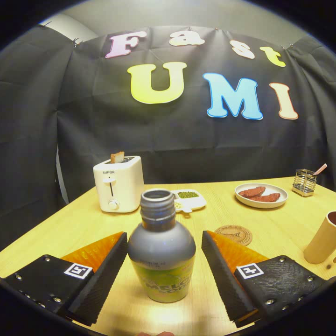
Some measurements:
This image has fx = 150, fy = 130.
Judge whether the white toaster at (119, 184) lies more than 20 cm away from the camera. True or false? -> True
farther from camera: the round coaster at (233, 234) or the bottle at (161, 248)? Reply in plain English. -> The round coaster, by depth.
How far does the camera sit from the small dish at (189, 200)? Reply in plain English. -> That's 46.7 cm.
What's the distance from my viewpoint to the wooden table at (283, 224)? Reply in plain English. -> 27.1 cm from the camera.
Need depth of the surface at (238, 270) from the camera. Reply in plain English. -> Estimated at 6.4 cm.
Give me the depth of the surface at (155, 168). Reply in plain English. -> Estimated at 73.7 cm.
